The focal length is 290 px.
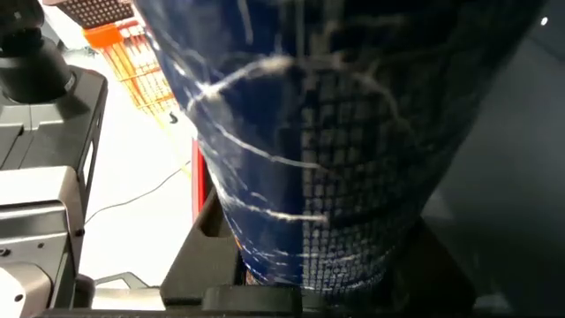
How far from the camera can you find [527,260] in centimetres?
16.2

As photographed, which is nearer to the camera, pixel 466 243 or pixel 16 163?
pixel 466 243

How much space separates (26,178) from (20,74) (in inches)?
5.15

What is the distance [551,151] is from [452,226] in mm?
99

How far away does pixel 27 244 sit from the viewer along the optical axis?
0.971ft

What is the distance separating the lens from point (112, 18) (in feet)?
2.131

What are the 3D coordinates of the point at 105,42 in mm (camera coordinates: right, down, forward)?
(-420, -279, 686)

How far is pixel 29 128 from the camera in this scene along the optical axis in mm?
367

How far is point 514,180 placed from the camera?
0.193 metres

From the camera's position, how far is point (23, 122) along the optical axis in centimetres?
36.7

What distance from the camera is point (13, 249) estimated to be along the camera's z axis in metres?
0.290

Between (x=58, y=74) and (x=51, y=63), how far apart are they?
1.8 cm

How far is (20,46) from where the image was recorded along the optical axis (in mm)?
332

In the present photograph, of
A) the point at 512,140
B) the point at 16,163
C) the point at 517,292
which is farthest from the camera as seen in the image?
the point at 16,163

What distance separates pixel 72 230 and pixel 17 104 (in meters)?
0.195

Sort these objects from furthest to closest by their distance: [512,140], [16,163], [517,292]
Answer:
[16,163], [512,140], [517,292]

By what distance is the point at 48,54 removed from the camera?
36.6 cm

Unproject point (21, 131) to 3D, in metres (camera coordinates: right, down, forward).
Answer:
(-0.330, -0.036, 0.365)

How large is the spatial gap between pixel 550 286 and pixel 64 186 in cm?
41.9

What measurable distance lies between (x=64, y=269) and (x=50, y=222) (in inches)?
2.31

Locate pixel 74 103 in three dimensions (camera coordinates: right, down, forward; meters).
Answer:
(-0.286, -0.077, 0.397)

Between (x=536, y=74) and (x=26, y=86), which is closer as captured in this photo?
(x=536, y=74)

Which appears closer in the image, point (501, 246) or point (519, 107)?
point (501, 246)
